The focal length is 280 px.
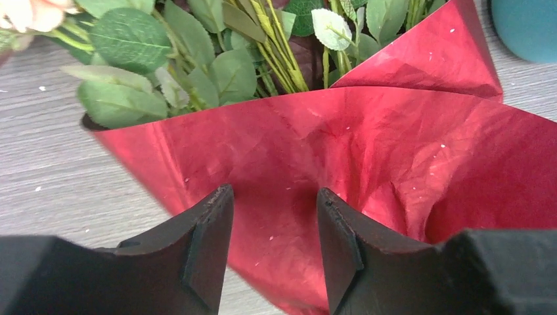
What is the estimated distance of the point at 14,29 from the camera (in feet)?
0.496

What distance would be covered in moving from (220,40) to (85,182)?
0.144 m

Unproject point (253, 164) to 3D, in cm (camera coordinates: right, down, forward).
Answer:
(-1.2, 0.2, 14.0)

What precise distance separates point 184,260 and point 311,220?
0.299 feet

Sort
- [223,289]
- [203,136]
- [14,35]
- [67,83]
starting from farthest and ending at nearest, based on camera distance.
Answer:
[223,289]
[67,83]
[14,35]
[203,136]

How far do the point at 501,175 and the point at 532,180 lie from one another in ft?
0.049

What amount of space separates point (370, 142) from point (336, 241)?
3.77 inches

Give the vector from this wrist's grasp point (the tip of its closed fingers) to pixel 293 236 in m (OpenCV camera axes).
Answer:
(0.011, 0.024, 0.005)

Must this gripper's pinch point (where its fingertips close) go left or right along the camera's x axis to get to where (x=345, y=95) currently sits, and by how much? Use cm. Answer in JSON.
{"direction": "right", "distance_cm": 3.8}

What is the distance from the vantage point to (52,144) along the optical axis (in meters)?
0.202

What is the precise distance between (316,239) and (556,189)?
0.128m

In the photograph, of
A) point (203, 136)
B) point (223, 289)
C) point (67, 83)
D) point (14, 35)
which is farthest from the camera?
point (223, 289)

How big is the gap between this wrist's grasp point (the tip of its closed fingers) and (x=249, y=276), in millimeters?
55

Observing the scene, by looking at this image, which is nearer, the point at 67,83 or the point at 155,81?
the point at 155,81

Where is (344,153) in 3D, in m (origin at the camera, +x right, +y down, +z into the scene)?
(0.037, -0.003, 0.158)

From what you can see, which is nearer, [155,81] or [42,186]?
[155,81]

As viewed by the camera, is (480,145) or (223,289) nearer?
(480,145)

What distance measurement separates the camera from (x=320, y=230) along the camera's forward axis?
0.434 ft

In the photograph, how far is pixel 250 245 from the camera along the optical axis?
0.516 feet

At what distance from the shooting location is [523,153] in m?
0.159

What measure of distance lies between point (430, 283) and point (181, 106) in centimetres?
14.2

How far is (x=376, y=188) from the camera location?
195mm

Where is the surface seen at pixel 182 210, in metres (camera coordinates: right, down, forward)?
(-0.050, 0.026, 0.147)

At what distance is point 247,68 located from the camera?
0.166 meters

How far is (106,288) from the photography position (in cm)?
4.5

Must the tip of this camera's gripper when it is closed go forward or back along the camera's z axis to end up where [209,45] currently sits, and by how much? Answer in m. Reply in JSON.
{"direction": "forward", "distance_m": 0.026}

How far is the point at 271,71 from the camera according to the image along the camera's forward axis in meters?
0.177
